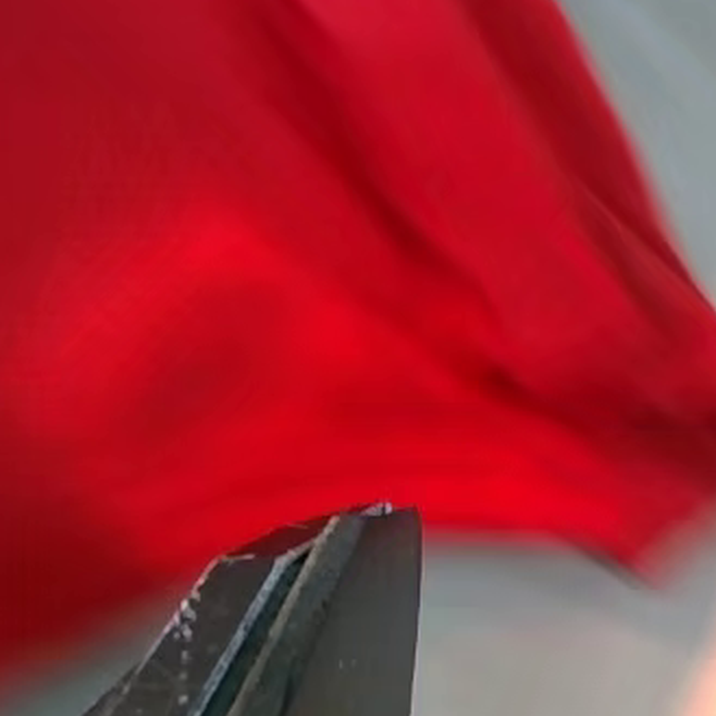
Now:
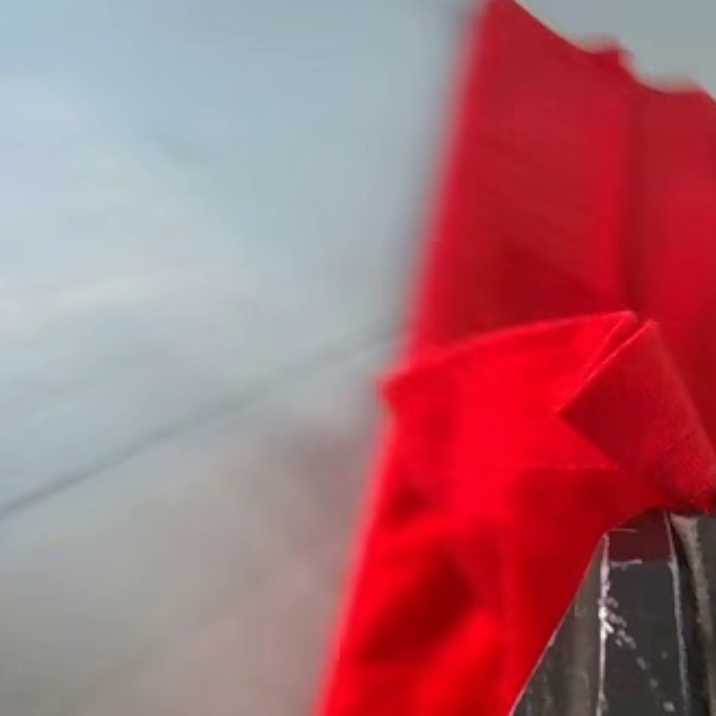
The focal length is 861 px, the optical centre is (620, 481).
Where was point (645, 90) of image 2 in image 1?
out of view
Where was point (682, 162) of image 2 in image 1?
out of view
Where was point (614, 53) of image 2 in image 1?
out of view
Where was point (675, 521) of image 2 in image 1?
on the gripper
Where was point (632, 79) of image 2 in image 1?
out of view
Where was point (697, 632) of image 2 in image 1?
on the gripper
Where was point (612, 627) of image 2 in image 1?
on the gripper
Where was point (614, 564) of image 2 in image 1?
on the gripper
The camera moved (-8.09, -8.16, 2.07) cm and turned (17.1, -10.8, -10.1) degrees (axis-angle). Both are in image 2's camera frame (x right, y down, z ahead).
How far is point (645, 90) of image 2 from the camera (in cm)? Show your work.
Same point in image 1: out of view, so can't triangulate
Depth: about 35.2 cm
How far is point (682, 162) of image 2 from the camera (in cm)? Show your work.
Same point in image 1: out of view, so can't triangulate
Depth: about 32.5 cm
